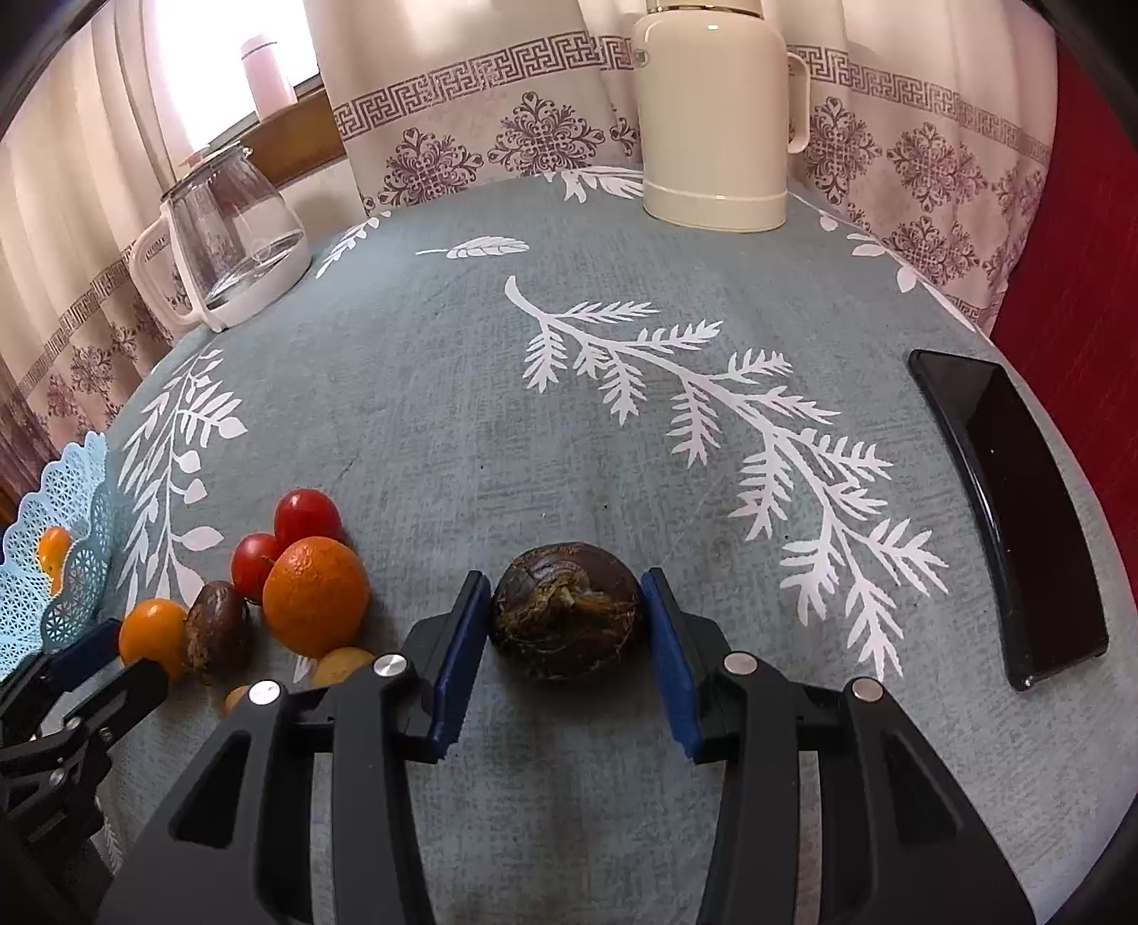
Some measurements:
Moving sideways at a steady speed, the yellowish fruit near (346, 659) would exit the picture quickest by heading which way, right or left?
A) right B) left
B
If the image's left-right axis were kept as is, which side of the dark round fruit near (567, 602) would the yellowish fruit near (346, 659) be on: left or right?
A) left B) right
A
